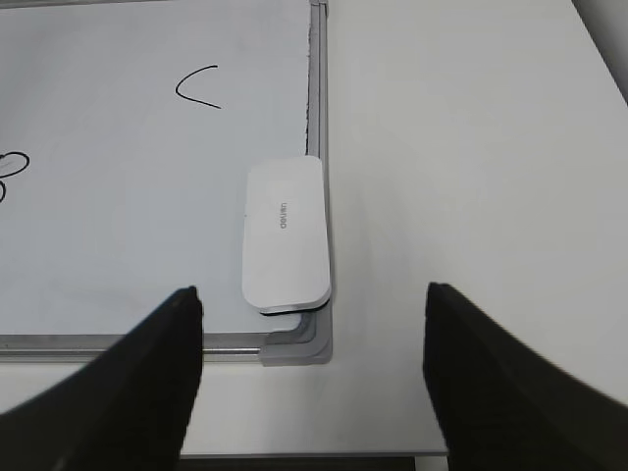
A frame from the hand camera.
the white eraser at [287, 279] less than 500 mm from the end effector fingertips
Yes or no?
Yes.
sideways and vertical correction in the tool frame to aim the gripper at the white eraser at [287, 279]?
Left by 13 mm, then down by 95 mm.
